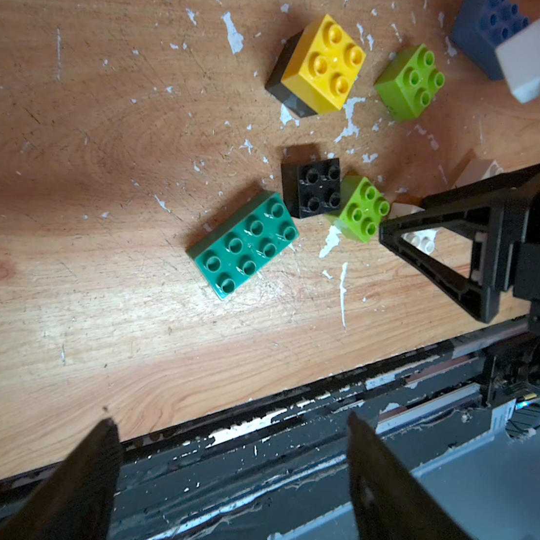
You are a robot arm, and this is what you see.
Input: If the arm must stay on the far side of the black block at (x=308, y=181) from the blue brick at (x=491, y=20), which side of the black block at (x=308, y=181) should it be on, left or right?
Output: left
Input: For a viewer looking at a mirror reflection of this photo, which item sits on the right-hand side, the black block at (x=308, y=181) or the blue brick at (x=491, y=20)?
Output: the black block
